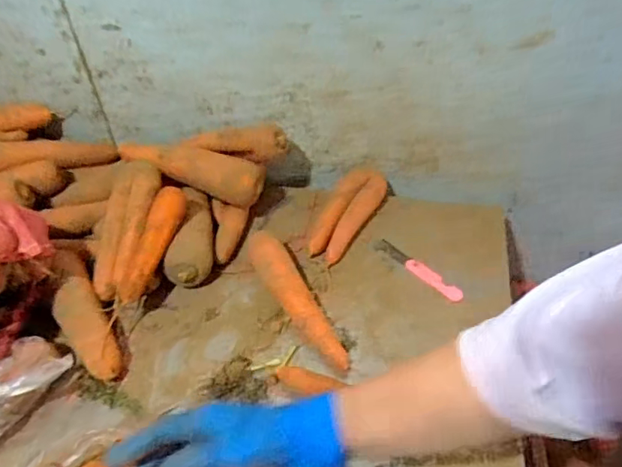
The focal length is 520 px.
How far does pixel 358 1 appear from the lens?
0.66 metres

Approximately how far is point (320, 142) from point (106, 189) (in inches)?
13.58

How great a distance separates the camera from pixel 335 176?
0.85 m

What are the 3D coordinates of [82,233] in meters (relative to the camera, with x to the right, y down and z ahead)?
(-0.330, -0.001, 0.758)

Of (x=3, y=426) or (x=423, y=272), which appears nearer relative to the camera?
(x=3, y=426)

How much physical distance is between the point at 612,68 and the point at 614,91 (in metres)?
0.03

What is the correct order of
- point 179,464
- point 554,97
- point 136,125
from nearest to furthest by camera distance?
point 179,464 < point 554,97 < point 136,125

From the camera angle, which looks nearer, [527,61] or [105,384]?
[105,384]

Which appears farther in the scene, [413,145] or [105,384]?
[413,145]

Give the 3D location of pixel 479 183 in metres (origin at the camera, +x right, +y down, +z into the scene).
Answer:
(0.264, -0.078, 0.819)

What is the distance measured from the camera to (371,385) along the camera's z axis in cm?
39.7

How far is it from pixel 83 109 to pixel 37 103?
0.268 ft

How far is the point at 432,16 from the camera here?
66.2 cm

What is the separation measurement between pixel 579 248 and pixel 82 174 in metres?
0.82

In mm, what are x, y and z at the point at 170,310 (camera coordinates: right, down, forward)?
(-184, 101, 686)

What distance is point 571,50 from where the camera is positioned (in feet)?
2.29

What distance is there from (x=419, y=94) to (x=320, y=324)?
1.177 ft

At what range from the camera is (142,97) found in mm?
804

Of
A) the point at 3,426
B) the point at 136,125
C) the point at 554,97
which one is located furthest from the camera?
the point at 136,125

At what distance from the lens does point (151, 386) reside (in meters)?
0.61

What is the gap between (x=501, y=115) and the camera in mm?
762

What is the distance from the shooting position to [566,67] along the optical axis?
710mm

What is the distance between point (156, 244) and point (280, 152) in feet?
0.73
